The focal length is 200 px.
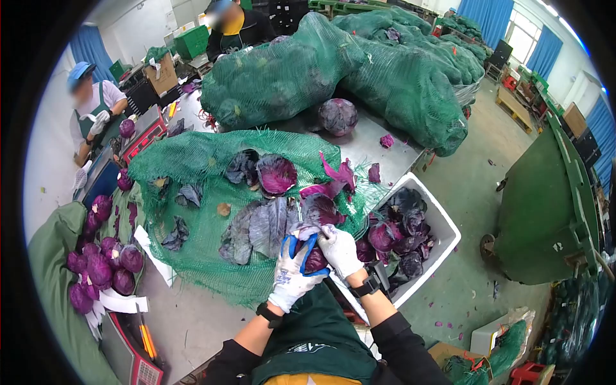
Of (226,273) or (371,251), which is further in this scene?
(371,251)

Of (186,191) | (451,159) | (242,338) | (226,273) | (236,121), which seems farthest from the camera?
(451,159)

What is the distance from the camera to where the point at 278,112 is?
0.59 metres

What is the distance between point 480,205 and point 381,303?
1.84m

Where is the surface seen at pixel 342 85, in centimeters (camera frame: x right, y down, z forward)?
(6.9, -47.5, 70.0)

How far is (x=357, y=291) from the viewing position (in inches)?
14.24

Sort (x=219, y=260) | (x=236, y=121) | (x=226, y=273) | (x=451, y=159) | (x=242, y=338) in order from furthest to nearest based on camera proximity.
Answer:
1. (x=451, y=159)
2. (x=236, y=121)
3. (x=219, y=260)
4. (x=226, y=273)
5. (x=242, y=338)

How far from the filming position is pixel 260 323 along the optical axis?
0.33m

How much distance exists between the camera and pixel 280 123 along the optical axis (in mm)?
695

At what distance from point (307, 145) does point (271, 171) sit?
135 mm

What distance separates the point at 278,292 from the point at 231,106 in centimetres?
62.1

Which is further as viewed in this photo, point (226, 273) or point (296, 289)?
point (226, 273)

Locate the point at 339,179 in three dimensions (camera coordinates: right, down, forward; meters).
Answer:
(0.039, -0.063, 0.544)

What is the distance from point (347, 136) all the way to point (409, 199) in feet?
1.59

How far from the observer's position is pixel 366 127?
2.292ft

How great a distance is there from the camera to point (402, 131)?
2.345ft

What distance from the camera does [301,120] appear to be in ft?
2.30

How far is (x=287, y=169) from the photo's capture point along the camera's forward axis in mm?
585

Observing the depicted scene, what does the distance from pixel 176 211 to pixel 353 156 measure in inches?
25.35

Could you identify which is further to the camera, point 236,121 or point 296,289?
point 236,121

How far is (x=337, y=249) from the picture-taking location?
38.1 centimetres

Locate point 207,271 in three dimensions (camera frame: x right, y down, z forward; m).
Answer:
(-0.290, 0.168, 0.398)

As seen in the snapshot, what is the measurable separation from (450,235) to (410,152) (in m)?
0.47
